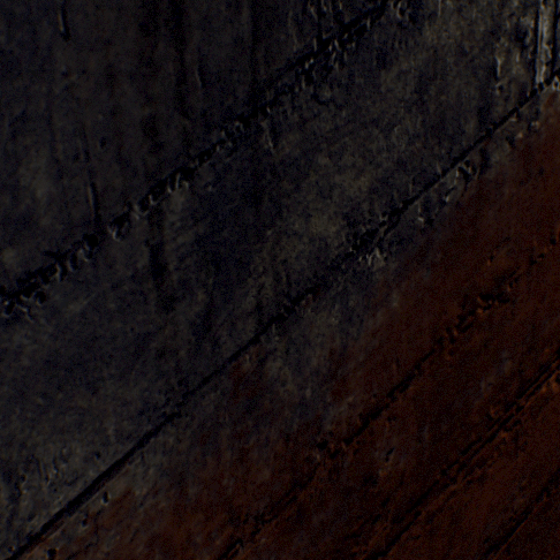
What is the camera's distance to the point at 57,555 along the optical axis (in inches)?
23.7

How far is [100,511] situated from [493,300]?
78cm

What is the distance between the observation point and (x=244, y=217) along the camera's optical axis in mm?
573

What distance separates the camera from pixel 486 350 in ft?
2.40

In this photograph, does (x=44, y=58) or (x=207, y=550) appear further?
(x=207, y=550)

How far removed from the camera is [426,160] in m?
0.63

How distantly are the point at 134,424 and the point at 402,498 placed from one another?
55 centimetres

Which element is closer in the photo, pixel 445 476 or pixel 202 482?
pixel 202 482

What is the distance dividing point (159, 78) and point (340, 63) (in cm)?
27

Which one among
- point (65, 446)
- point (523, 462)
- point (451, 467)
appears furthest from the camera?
point (523, 462)

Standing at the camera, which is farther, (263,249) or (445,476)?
(445,476)

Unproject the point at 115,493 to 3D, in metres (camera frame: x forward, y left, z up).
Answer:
(0.61, 0.25, -0.33)

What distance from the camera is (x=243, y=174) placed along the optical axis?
56 centimetres

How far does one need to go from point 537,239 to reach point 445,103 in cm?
35

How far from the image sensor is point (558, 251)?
731mm

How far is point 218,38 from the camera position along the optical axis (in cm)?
52

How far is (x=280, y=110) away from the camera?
56 cm

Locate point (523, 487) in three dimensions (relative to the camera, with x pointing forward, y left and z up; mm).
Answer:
(832, -580, -493)

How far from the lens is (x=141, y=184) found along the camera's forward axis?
0.53 meters

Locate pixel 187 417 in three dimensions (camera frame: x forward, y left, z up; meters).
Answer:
(0.61, 0.14, -0.22)

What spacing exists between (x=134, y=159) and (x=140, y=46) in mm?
144

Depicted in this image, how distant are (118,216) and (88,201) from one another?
0.04 m

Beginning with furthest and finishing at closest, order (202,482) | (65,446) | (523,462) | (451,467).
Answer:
(523,462) → (451,467) → (202,482) → (65,446)
